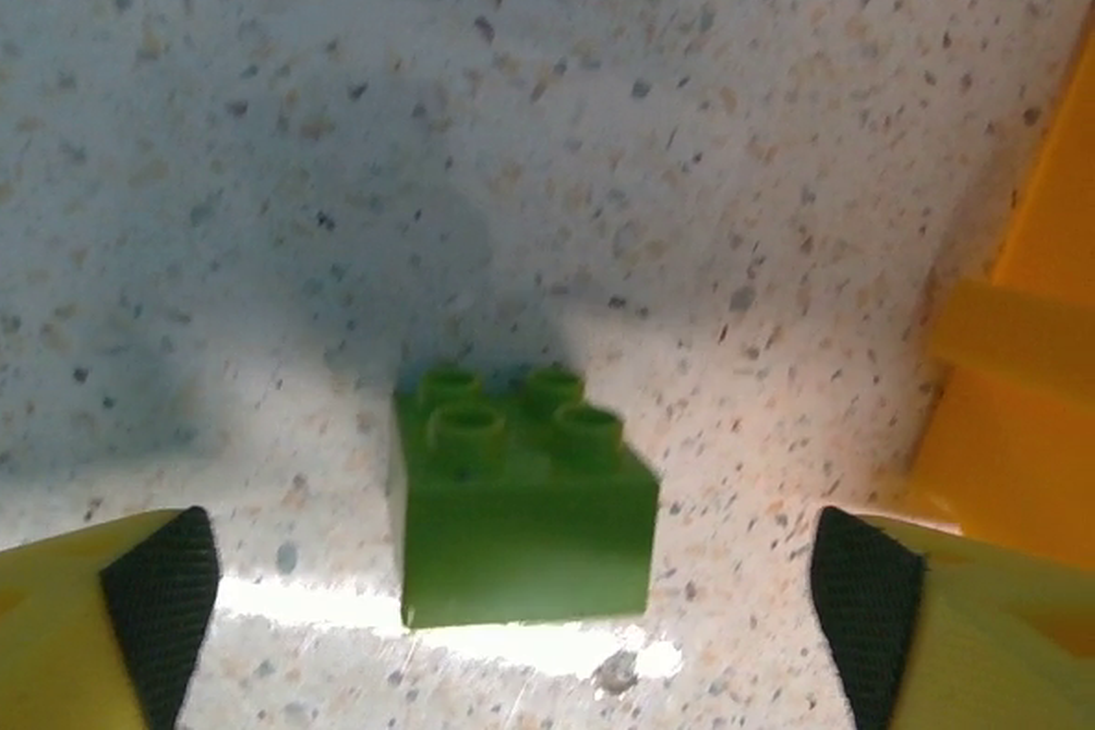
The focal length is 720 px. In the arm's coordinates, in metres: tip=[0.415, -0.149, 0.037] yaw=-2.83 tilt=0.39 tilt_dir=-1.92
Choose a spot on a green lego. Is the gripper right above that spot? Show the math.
Green lego: pixel (521, 509)
Where the gripper would land: (513, 549)
Offset right in the picture ≈ 0.000 m
Offset up in the picture ≈ 0.009 m
Picture right, in the arm's axes = (cos(yaw), sin(yaw)) = (cos(-2.83), sin(-2.83)) = (-0.952, -0.307)
Picture up, in the arm's axes = (-sin(yaw), cos(yaw)) = (0.307, -0.952)
Move = offset right × picture right + offset up × picture up = 0.000 × (-0.952, -0.307) + 0.009 × (0.307, -0.952) = (0.003, -0.009) m
Target = tip + move = (0.415, -0.149) + (0.003, -0.009) = (0.418, -0.158) m
Distance to move = √(0.003² + (-0.009)²) = 0.009 m
Lined up (within 0.02 m)? 0.009 < 0.02, so yes
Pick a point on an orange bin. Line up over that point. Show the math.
Orange bin: pixel (1023, 377)
Where the gripper would land: (513, 549)
Offset right in the picture ≈ 0.083 m
Offset up in the picture ≈ 0.015 m
Picture right, in the arm's axes = (cos(yaw), sin(yaw)) = (cos(-2.83), sin(-2.83)) = (-0.952, -0.307)
Picture up, in the arm's axes = (-sin(yaw), cos(yaw)) = (0.307, -0.952)
Move = offset right × picture right + offset up × picture up = 0.083 × (-0.952, -0.307) + 0.015 × (0.307, -0.952) = (-0.074, -0.040) m
Target = tip + move = (0.415, -0.149) + (-0.074, -0.040) = (0.341, -0.189) m
Distance to move = √((-0.074)² + (-0.040)²) = 0.084 m
Lined up already (within 0.02 m)? 0.084 ≥ 0.02, so no
